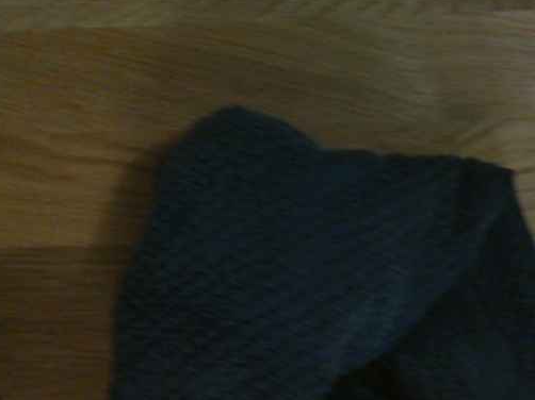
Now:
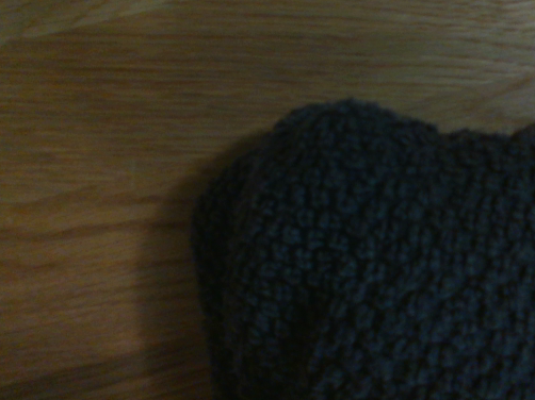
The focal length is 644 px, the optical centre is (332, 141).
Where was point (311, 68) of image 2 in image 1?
[260, 86]
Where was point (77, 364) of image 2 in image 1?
[68, 243]
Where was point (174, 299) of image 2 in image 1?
[137, 217]
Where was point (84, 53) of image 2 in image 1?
[114, 45]
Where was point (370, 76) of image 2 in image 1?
[298, 100]
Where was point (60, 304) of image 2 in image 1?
[65, 204]
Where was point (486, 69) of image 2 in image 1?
[376, 112]
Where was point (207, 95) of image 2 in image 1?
[187, 89]
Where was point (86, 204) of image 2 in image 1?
[95, 144]
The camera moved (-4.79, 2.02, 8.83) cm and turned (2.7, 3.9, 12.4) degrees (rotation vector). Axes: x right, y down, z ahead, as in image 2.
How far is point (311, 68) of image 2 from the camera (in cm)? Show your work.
In image 1: (260, 86)
Lens distortion: small
Corrected for the turn = (260, 86) rotated by (-2.7, -3.9, -12.4) degrees = (209, 137)
Shift in x = 209 − 311 = -102 px
Pixels from centre = 209 − 332 = -123 px
Depth = (focal length × move right − pixels from centre × move ahead) ÷ shift = (644 × (-4.79) − (-123) × 8.83) ÷ (-102) = (-3084.76 − (-1086.09)) ÷ (-102) = -1998.67 ÷ (-102) = 19.6 cm
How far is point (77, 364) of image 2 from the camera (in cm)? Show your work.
In image 1: (68, 243)
Lens distortion: small
Corrected for the turn = (68, 243) rotated by (-2.7, -3.9, -12.4) degrees = (45, 339)
Shift in x = 45 − 77 = -32 px
Pixels from centre = 45 − 332 = -287 px
Depth = (focal length × move right − pixels from centre × move ahead) ÷ shift = (644 × (-4.79) − (-287) × 8.83) ÷ (-32) = (-3084.76 − (-2534.21)) ÷ (-32) = -550.55 ÷ (-32) = 17.2 cm
